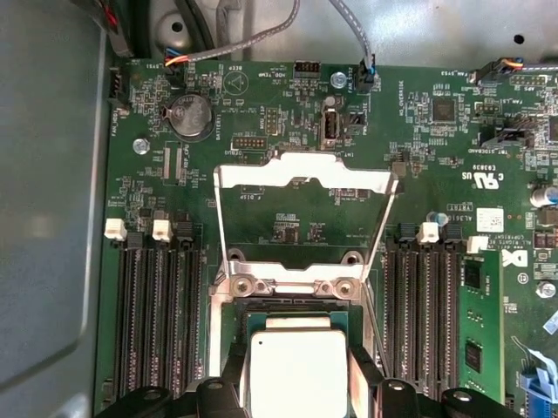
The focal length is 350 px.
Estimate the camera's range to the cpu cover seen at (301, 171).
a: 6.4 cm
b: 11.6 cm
b
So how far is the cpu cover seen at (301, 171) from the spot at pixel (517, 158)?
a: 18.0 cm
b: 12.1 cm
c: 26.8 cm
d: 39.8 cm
b
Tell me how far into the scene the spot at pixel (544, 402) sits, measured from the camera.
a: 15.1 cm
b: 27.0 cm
a
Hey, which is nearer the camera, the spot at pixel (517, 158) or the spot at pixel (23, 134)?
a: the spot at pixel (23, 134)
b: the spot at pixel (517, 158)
a
